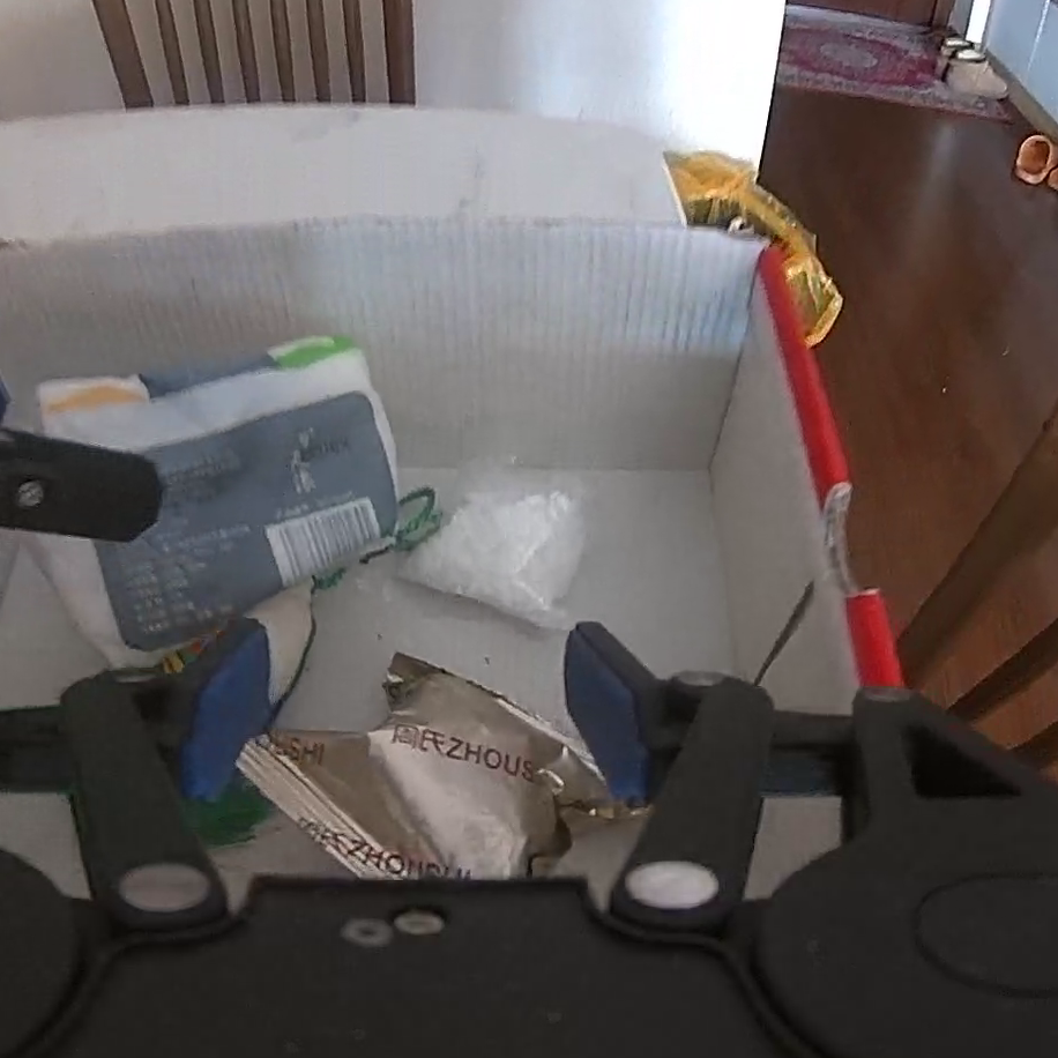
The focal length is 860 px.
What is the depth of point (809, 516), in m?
0.20
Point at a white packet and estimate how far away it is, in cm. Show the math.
Pixel: (497, 541)
Endpoints: (444, 512), (580, 561)
Span in pixels = sqrt((580 - 444)^2 + (561 - 512)^2) = 145 px
Actual span ≈ 4.8 cm
Distance = focal length * actual span / span in pixels = 860 * 4.8 / 145 = 28.5 cm
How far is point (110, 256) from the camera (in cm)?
26.4
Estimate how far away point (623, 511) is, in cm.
30.5
